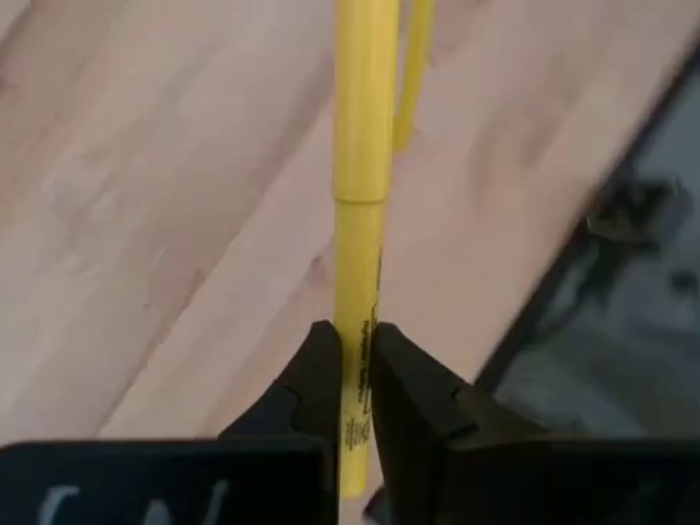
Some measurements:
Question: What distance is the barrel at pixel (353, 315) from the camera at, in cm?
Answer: 9.9 cm

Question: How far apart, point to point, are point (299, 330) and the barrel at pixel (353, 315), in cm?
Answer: 19.0 cm

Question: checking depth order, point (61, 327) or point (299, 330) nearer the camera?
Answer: point (61, 327)

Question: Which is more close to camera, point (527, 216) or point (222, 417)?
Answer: point (222, 417)

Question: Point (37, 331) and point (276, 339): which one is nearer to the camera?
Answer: point (37, 331)

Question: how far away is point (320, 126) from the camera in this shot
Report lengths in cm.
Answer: 27.0 cm

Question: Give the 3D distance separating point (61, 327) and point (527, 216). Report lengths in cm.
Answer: 29.9 cm

